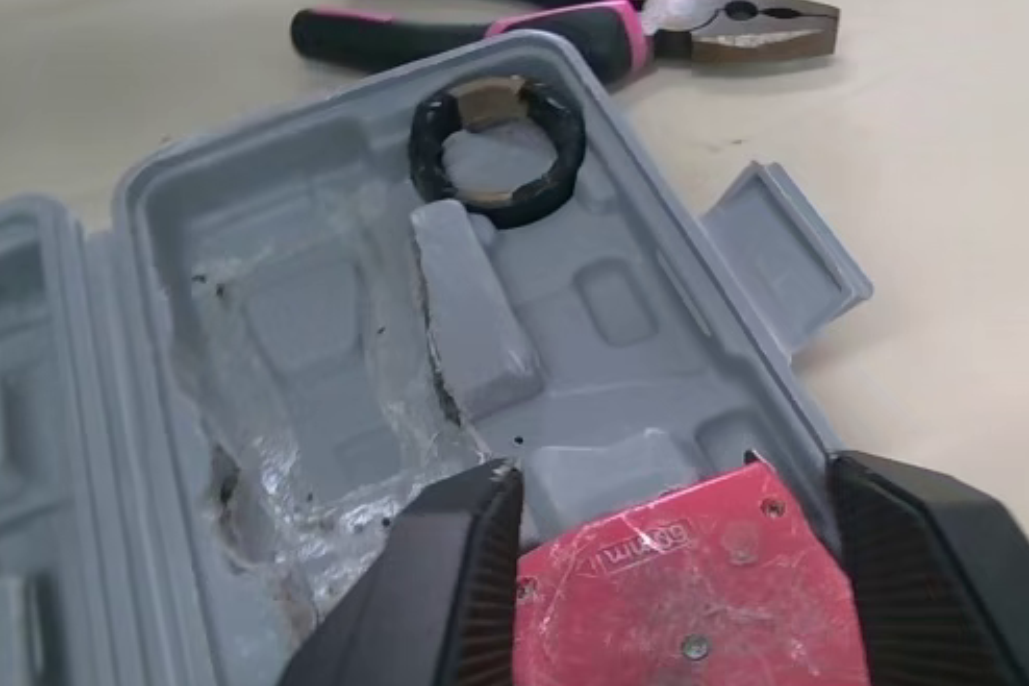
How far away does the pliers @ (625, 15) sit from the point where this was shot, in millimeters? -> Estimated at 219 mm.
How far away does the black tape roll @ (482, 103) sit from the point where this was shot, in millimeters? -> Estimated at 204 mm.
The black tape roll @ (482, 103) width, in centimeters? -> About 4.2 cm.
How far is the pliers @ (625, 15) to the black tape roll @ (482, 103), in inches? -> It comes to 2.0 in.
